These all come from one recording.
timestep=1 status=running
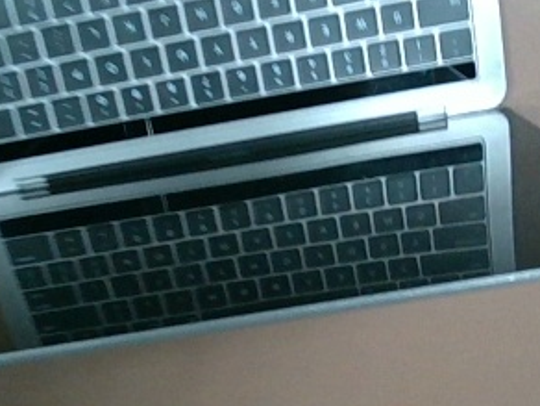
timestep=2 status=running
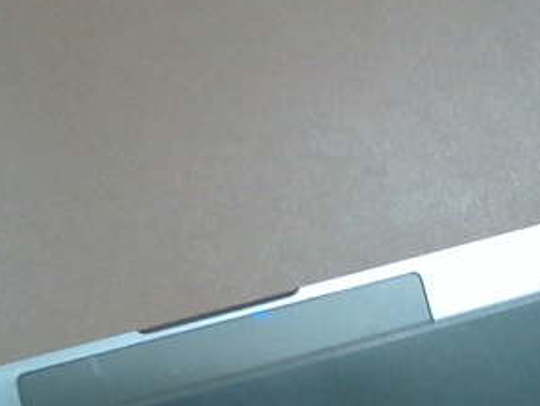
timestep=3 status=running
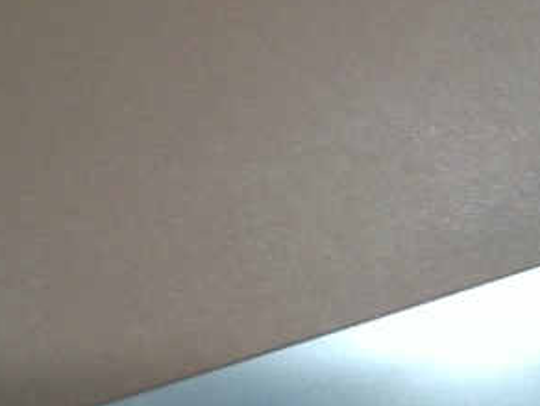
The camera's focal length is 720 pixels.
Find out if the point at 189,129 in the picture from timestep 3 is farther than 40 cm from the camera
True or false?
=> False.
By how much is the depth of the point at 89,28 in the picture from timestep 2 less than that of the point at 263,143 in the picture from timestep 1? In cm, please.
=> 12.9 cm.
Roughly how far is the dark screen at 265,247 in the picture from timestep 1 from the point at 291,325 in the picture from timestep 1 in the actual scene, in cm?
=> 15.1 cm.
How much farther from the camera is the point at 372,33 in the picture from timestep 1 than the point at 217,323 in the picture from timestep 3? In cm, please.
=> 19.3 cm.
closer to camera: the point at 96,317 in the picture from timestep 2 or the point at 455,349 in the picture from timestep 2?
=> The point at 455,349 in the picture from timestep 2.
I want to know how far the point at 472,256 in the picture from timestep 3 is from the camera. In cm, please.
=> 17.6 cm.
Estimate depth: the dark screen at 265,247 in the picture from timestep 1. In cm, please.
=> 28.4 cm.
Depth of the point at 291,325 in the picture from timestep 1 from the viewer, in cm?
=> 42.4 cm.
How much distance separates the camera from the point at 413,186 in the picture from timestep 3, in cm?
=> 17.9 cm.
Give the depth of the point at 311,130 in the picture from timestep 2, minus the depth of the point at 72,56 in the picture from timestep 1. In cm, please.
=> -12.6 cm.
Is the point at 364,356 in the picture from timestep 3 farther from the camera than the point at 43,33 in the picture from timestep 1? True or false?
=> False.
